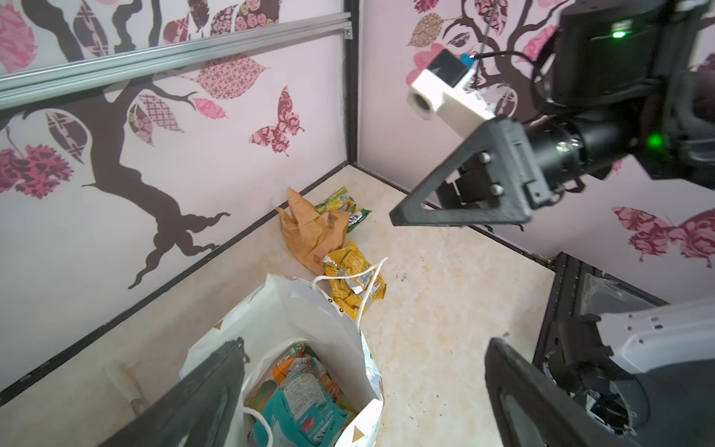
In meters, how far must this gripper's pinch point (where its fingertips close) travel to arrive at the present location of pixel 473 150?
0.136

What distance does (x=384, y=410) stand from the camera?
1.423 ft

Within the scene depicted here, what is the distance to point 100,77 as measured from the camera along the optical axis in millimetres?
370

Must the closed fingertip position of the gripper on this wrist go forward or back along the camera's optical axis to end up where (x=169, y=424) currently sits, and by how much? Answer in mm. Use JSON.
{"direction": "back", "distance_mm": 33}

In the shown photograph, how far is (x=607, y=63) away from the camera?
16.8 centimetres

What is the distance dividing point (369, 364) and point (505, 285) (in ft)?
1.602

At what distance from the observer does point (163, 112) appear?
0.486 metres

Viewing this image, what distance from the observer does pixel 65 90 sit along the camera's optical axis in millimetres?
348

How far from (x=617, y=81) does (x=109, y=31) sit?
0.630 m

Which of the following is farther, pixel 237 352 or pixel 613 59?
pixel 613 59

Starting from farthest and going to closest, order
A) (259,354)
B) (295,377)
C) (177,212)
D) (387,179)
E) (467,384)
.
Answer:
1. (387,179)
2. (177,212)
3. (467,384)
4. (259,354)
5. (295,377)

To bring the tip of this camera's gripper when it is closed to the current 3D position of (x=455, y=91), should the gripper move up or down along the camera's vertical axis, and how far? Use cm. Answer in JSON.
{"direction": "up", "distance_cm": 14.8}

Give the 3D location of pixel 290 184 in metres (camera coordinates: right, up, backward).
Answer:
(-0.237, 0.088, -0.834)

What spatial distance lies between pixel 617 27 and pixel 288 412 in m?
0.473

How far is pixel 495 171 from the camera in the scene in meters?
0.162

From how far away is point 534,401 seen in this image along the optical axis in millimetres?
69

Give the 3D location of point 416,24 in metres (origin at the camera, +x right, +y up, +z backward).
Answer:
(0.138, 0.438, -0.621)

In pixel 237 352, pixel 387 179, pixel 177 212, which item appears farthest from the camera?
pixel 387 179

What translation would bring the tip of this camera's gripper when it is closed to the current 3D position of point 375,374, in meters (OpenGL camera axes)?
(0.015, -0.103, -0.159)

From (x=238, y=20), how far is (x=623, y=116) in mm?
636

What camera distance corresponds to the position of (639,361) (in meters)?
0.329

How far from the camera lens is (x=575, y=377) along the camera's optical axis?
1.340 feet

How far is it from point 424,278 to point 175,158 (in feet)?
2.032

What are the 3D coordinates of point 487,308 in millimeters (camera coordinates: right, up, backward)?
(285, -202, -563)

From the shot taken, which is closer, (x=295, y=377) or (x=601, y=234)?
(x=295, y=377)

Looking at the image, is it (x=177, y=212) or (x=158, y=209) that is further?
(x=177, y=212)

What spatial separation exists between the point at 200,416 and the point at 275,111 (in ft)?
2.331
